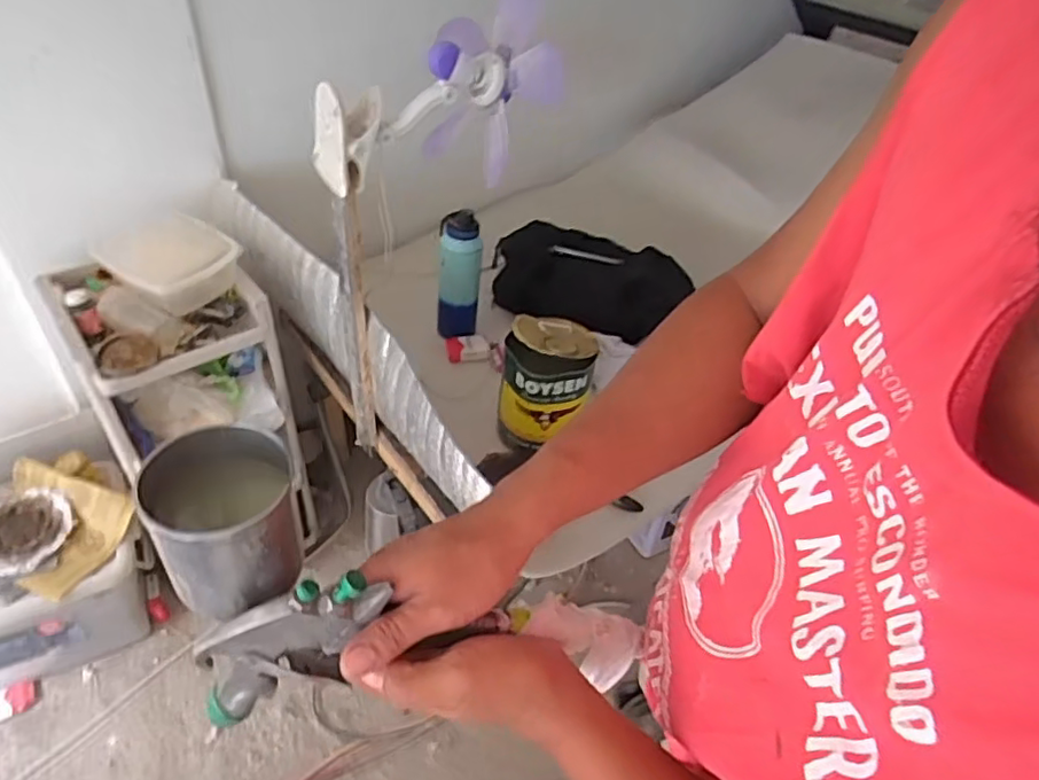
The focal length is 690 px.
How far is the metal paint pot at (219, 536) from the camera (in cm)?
38.9
